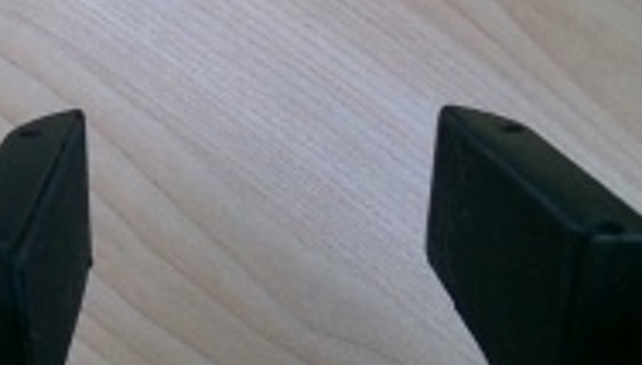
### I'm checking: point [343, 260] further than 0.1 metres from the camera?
yes

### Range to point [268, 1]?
roughly 0.214 metres

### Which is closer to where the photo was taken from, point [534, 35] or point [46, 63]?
point [46, 63]

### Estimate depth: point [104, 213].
roughly 0.188 metres

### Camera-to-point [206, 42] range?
roughly 0.207 metres

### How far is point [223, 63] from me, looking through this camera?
roughly 0.206 metres

